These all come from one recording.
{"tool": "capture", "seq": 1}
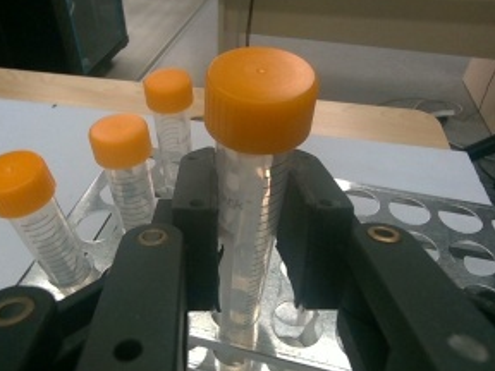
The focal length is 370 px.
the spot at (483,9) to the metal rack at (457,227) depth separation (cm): 106.0
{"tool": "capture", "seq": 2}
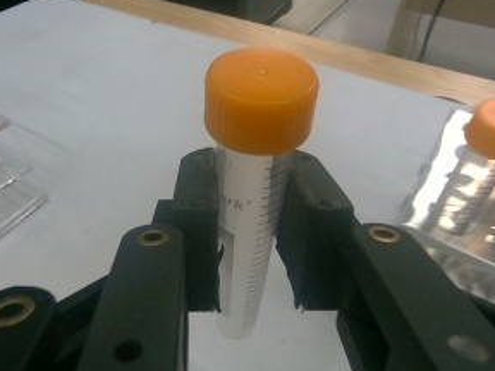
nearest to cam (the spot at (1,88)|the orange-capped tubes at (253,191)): orange-capped tubes at (253,191)
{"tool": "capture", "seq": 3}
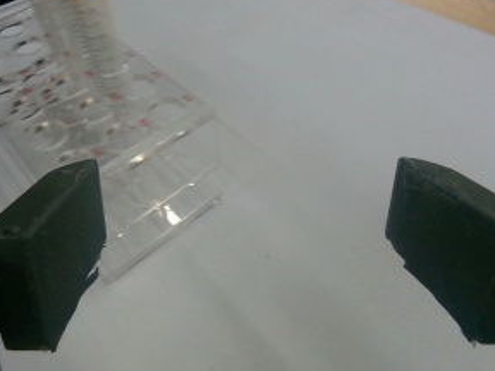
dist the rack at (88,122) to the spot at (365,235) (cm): 15.5
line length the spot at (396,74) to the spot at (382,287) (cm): 17.7
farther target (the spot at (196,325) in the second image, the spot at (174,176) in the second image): spot at (174,176) in the second image
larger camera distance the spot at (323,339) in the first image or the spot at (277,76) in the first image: spot at (323,339) in the first image
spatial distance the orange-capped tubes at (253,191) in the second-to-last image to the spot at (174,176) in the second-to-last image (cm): 21.3
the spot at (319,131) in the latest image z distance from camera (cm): 25.9
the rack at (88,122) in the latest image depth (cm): 16.3
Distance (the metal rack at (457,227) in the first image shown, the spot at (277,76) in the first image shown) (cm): 16.5
